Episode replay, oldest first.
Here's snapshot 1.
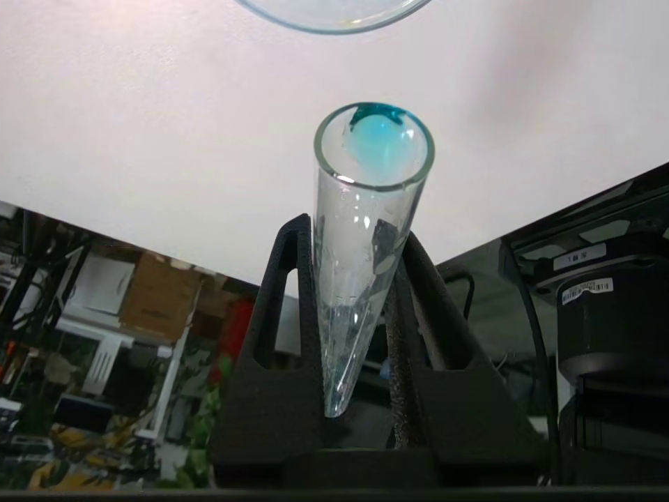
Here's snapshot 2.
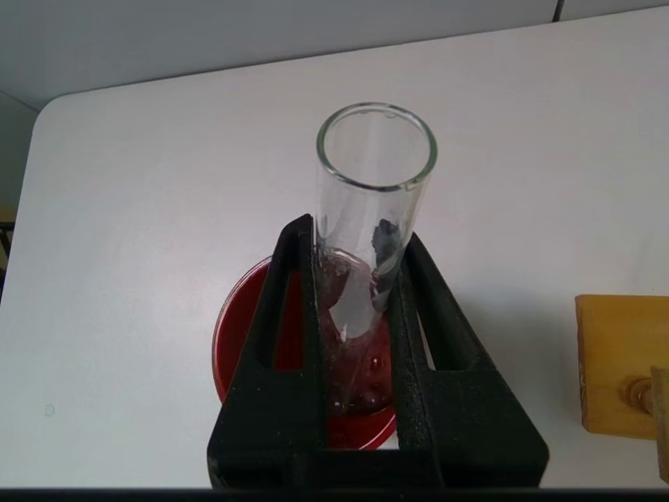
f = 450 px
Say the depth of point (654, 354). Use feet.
Approx. 0.7 feet.
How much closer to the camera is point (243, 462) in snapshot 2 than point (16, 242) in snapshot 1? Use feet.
7.7 feet.
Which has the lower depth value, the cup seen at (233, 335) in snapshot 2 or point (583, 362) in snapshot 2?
The cup seen at (233, 335) in snapshot 2.
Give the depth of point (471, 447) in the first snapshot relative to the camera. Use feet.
Approx. 0.2 feet.
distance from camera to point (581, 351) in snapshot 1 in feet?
Approx. 1.0 feet.
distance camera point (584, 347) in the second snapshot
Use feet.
Approx. 0.7 feet.
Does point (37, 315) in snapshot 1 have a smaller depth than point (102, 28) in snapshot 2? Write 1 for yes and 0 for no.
0
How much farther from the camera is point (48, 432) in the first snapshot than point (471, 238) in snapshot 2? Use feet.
6.9 feet.
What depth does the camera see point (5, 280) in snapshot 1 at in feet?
Approx. 7.7 feet.
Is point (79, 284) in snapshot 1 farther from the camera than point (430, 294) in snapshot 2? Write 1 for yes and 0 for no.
1
